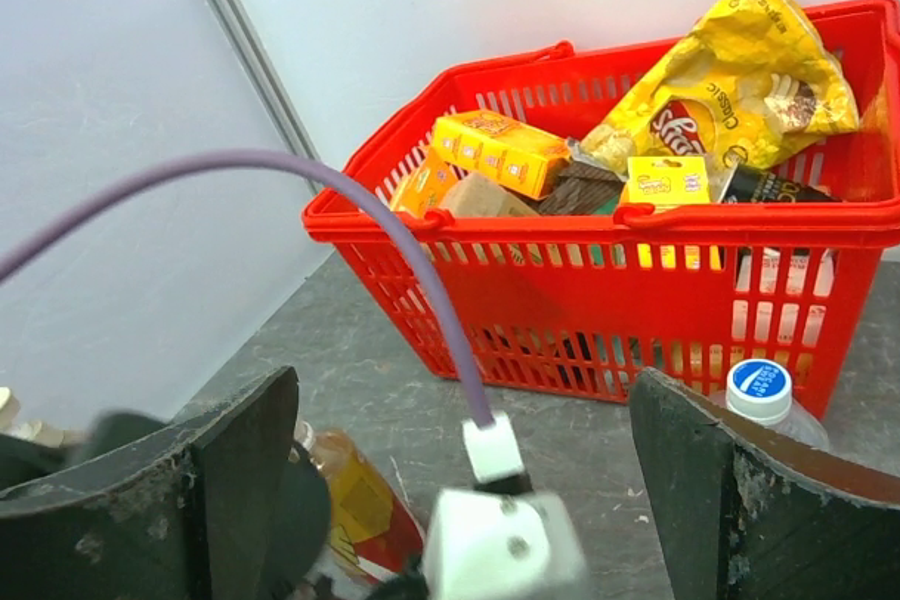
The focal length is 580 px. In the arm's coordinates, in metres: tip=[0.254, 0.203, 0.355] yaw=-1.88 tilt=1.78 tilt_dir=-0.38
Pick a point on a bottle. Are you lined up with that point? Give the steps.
Bottle: at (757, 393)
Going straight down, the gripper lands at: (526, 517)
Gap right in the image ≈ 0.107 m
Gap up in the image ≈ 0.093 m
Image right, in the arm's axes = (cos(yaw), sin(yaw)) = (cos(-1.88), sin(-1.88)) = (-0.304, -0.953)
Image up, in the arm's axes = (-sin(yaw), cos(yaw)) = (0.953, -0.304)
Move = gap right * image right + gap up * image up = 0.107 * (-0.304, -0.953) + 0.093 * (0.953, -0.304) = (0.056, -0.130) m
Goal = tip + move = (0.254, 0.203) + (0.056, -0.130) = (0.310, 0.073) m
Length of the move = sqrt(0.056^2 + (-0.130)^2) = 0.142 m
Lined up (within 0.02 m)? 0.142 >= 0.02, so no
